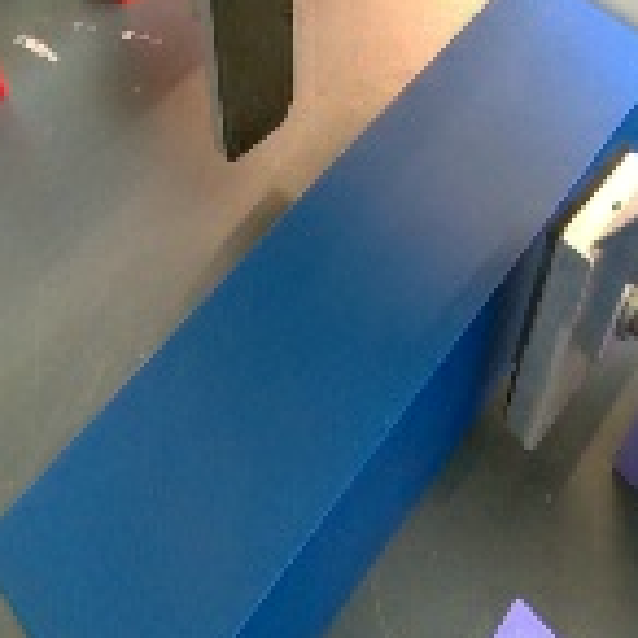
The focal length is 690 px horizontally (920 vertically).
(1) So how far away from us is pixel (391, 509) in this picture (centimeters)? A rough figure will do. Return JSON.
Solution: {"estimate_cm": 13}
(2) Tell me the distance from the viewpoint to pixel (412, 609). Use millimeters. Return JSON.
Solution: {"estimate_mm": 131}
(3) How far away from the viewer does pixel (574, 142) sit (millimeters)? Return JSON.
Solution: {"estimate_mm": 134}
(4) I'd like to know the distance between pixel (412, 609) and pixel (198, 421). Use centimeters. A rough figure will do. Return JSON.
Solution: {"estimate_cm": 5}
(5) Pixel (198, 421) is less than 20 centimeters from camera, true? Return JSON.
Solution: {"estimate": true}
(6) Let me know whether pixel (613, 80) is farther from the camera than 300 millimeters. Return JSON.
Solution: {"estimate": false}
